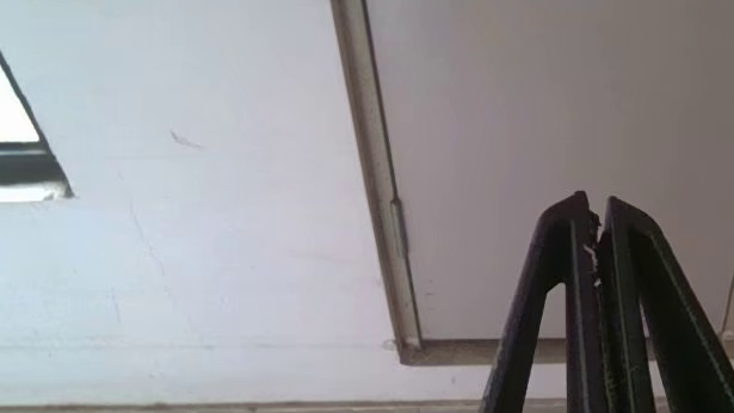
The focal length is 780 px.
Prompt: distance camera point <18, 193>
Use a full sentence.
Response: The depth of point <18, 193> is 1.21 meters.

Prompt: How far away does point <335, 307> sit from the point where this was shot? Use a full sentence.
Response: Seen from the camera, point <335, 307> lies at a depth of 1.24 meters.

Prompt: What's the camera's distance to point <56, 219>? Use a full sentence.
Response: In this image, the depth of point <56, 219> is roughly 1.21 meters.

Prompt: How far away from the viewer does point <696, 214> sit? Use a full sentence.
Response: In this image, the depth of point <696, 214> is roughly 1.05 meters.

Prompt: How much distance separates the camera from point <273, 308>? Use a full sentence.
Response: Point <273, 308> lies at roughly 1.26 meters from the camera.

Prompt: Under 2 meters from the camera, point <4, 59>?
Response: Yes.

